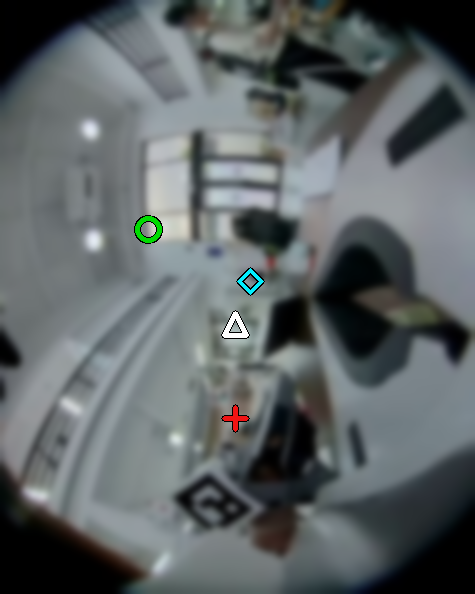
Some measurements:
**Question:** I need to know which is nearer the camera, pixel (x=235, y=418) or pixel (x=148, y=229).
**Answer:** pixel (x=148, y=229)

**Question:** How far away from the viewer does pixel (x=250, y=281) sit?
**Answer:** 4.45 metres

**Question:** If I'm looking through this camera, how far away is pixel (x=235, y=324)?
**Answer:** 5.46 metres

